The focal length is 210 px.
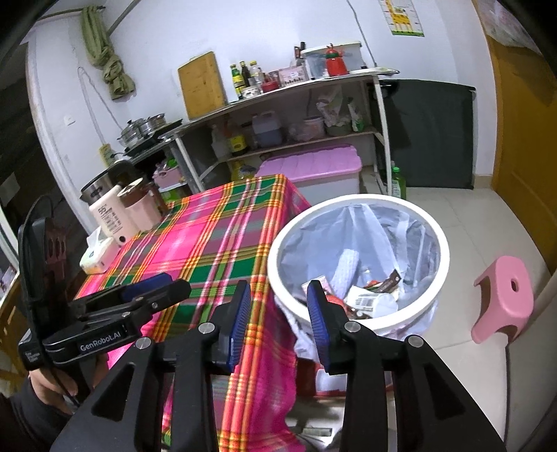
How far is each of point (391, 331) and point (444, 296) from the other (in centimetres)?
67.6

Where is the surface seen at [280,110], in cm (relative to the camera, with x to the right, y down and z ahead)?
(2.1, -76.1, 116.0)

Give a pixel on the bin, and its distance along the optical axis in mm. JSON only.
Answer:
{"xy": [358, 205], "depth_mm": 345}

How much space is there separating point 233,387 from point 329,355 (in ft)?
0.517

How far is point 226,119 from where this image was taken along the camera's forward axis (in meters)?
1.129

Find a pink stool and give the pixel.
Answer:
(504,298)

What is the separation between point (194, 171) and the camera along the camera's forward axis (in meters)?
1.092

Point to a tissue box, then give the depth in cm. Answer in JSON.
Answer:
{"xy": [99, 252], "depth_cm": 42.4}

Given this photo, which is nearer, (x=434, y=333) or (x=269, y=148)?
(x=434, y=333)

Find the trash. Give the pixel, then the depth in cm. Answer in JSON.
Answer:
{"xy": [365, 296], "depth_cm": 27.7}

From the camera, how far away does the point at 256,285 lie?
0.267m

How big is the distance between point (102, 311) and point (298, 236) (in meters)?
0.287

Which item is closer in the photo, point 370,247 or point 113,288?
point 113,288

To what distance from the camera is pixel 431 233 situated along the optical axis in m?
0.238

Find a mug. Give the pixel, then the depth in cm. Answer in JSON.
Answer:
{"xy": [139, 205], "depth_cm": 47.3}

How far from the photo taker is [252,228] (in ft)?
1.212

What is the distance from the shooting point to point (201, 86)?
109.0 centimetres

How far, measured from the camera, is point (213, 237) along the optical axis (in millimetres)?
390

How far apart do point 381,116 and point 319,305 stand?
35.76 inches

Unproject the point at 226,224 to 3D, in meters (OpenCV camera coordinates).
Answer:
(-0.098, -0.019, 0.410)

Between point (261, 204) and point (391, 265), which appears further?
point (261, 204)

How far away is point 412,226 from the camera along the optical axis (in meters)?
0.282
